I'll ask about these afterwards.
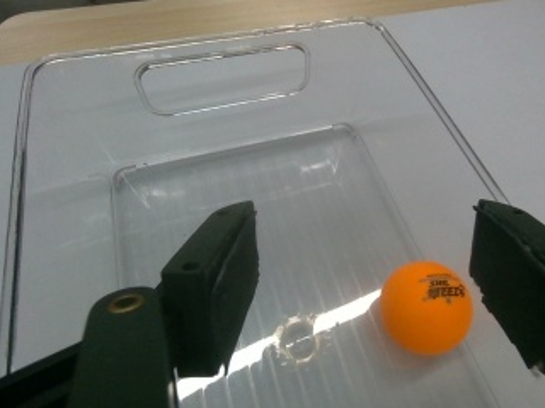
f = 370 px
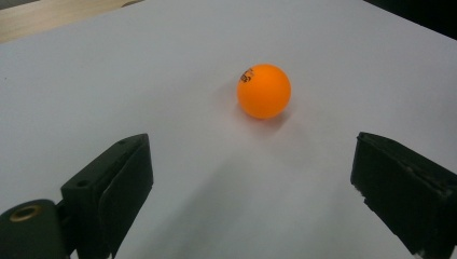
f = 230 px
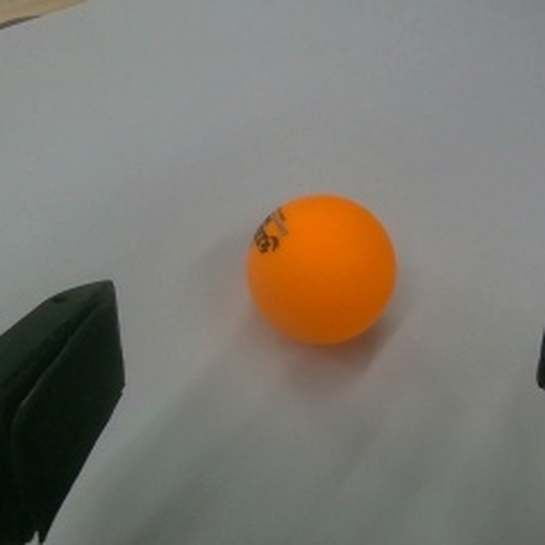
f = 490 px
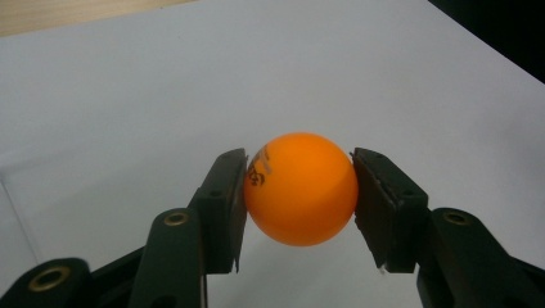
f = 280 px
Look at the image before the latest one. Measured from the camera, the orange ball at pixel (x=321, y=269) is 0.118 m away.
